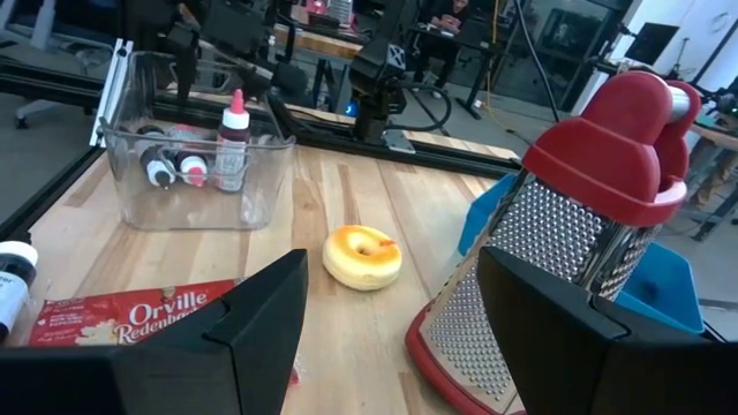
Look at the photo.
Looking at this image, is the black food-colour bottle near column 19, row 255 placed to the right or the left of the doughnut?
left
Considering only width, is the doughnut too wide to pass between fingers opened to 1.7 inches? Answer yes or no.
yes
